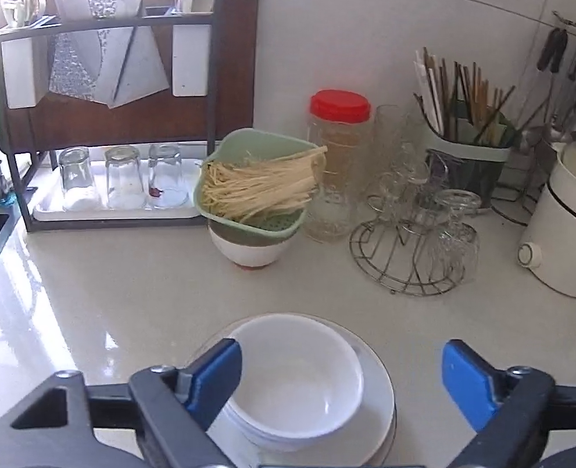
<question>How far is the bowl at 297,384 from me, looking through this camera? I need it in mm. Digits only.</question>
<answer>390</answer>
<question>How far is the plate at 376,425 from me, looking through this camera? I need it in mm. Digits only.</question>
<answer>341</answer>
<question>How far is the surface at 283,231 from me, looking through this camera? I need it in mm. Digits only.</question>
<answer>476</answer>
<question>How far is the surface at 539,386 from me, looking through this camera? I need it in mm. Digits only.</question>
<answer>82</answer>
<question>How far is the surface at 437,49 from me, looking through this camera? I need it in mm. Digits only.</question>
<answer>640</answer>
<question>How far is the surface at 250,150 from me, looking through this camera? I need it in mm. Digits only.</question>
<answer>549</answer>
